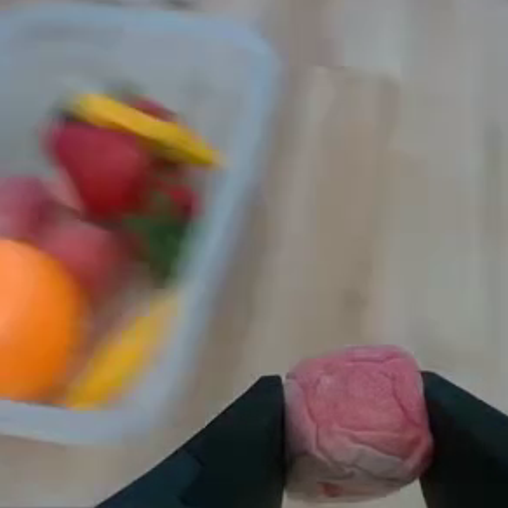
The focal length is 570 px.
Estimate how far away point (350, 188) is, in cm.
25.3
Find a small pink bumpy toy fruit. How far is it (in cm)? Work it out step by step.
Pixel: (357, 421)
Endpoints: (354, 346), (362, 499)
Apparent size = sqrt((362 - 354)**2 + (499 - 346)**2) = 153 px
Actual size ~ 2.5 cm
Depth = focal length * actual size / apparent size = 570 * 2.5 / 153 = 9.3 cm
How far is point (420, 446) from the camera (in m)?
0.09
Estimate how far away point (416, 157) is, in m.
0.26
